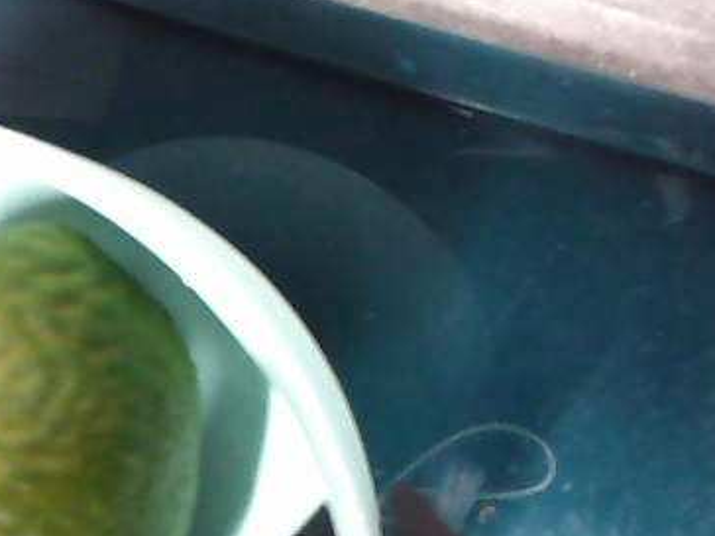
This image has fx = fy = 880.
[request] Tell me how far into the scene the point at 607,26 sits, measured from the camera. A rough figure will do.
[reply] 134 mm
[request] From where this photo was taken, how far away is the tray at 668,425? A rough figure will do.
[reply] 135 mm
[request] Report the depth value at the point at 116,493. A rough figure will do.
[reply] 110 mm
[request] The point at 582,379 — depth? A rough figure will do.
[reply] 138 mm
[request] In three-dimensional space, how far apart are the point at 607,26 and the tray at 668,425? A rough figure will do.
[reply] 61 mm
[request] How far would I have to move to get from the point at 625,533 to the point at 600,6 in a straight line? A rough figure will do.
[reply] 81 mm
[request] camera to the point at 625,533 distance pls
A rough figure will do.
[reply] 138 mm
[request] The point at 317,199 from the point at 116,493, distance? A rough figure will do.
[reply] 57 mm
